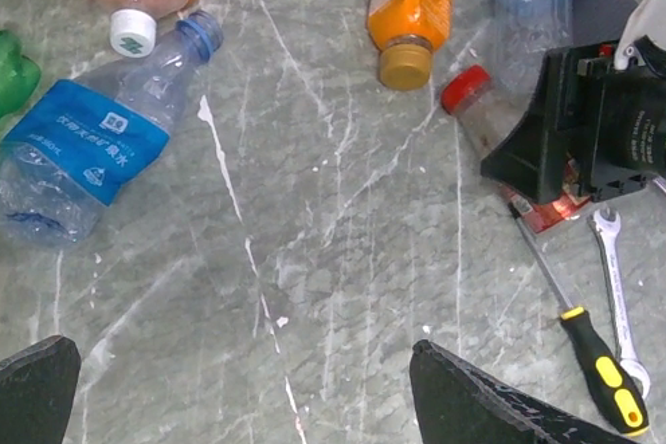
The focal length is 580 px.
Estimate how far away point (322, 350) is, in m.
0.40
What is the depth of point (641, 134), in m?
0.34
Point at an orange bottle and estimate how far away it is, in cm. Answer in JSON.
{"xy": [411, 2], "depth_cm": 44.4}
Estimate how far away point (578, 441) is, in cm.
8.2
